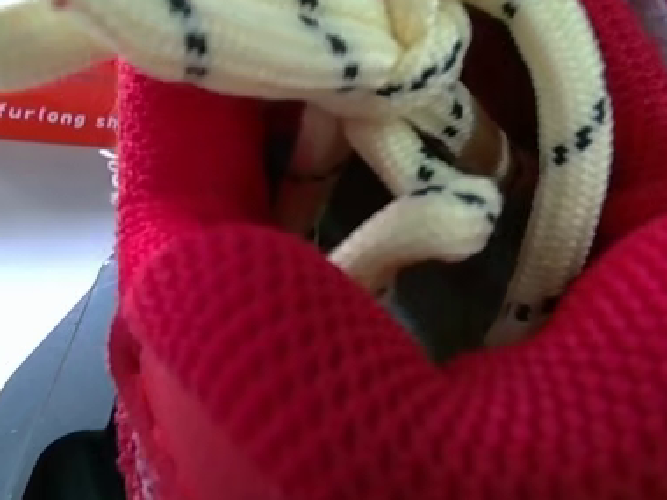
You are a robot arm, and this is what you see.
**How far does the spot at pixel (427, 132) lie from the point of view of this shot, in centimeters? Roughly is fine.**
6cm

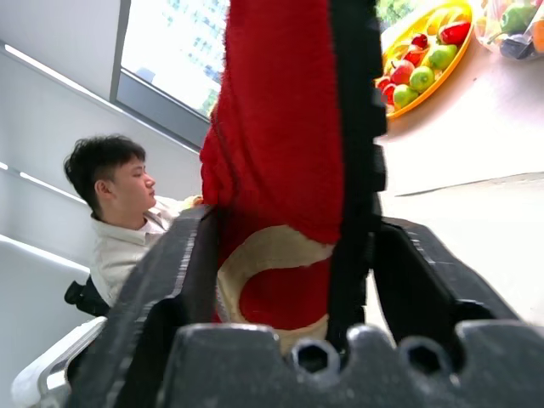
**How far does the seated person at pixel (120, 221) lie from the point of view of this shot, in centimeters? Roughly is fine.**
91cm

